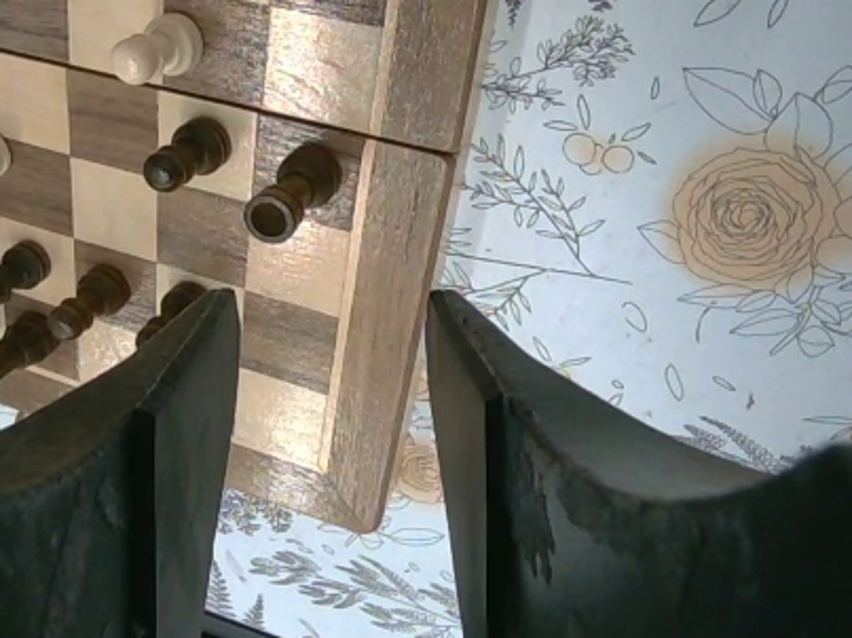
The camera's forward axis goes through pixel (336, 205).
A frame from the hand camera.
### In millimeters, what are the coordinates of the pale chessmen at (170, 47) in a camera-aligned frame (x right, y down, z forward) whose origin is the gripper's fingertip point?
(-41, -60, 66)

